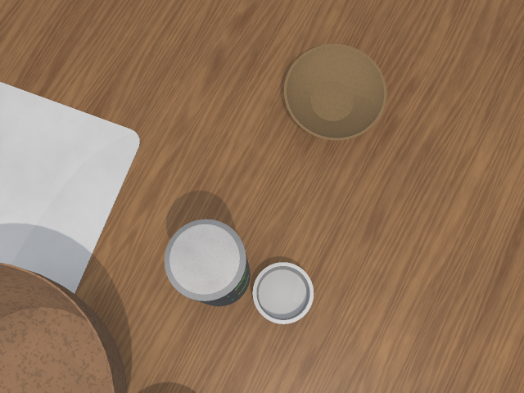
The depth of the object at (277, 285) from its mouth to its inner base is 0.017 m.
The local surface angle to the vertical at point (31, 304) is 23°.
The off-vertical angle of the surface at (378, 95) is 40°.
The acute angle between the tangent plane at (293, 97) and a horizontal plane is 46°.
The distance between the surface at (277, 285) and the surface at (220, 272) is 0.134 m.
